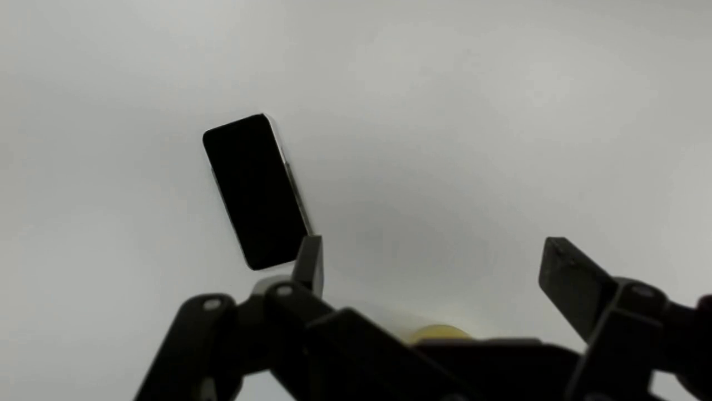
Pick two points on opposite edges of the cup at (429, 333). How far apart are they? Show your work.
Real size: about 5.3 cm
Opposite edges: (410, 335), (464, 331)
Size in the image = sqrt((464 - 410)^2 + (335 - 331)^2) = 54 px
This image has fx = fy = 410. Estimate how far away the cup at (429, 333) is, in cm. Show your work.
Depth = focal length * real size / size in the image = 410 * 5.3 / 54 = 40.2 cm
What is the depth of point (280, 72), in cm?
38.8
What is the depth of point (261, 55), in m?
0.39
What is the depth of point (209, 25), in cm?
38.9
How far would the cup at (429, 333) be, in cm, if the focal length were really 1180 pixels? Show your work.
Depth = focal length * real size / size in the image = 1180 * 5.3 / 54 = 115.8 cm
